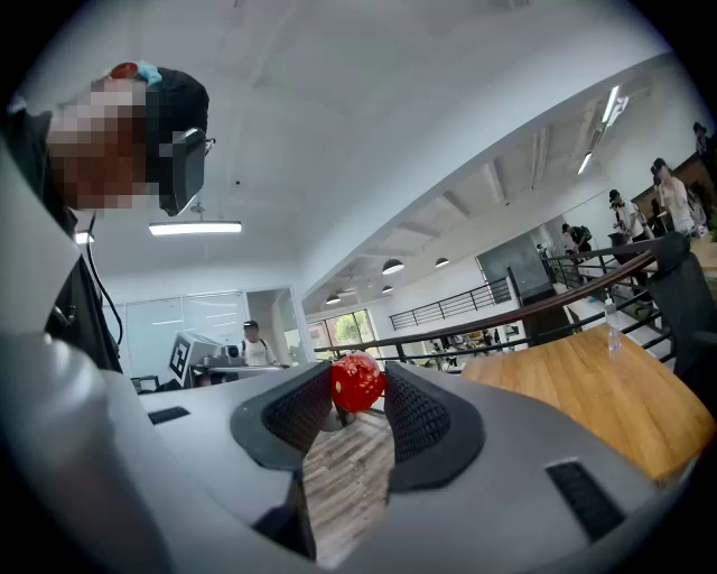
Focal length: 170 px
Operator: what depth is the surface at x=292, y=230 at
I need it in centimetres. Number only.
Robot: 268
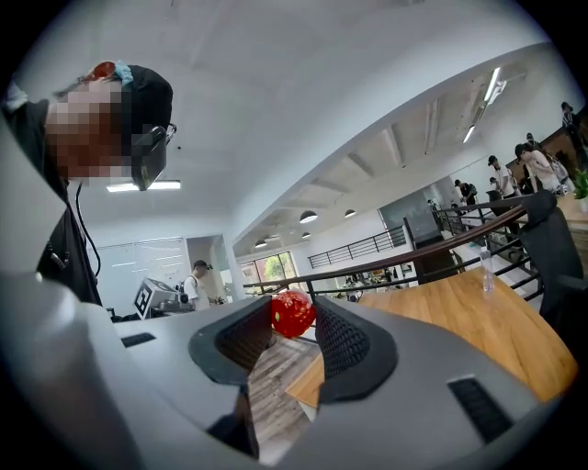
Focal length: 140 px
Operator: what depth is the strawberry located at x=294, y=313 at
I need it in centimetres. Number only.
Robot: 10
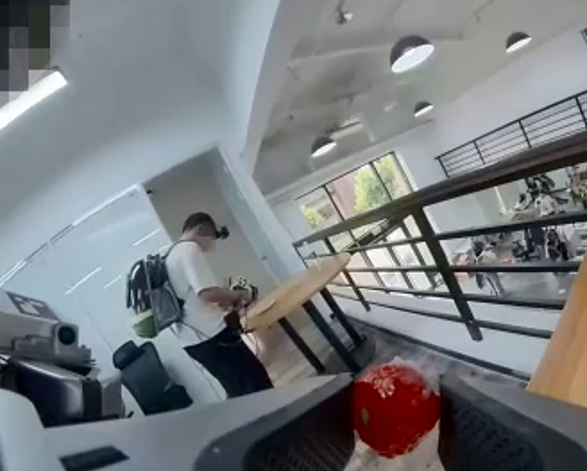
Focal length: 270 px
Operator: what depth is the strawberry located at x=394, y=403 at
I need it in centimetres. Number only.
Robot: 8
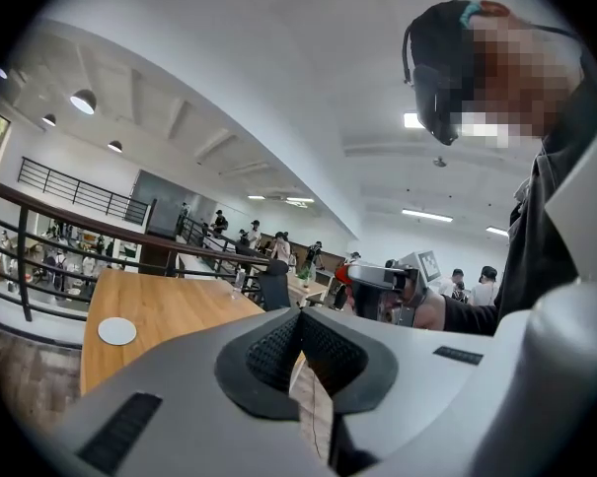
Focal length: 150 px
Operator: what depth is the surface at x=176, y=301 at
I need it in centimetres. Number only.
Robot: 63
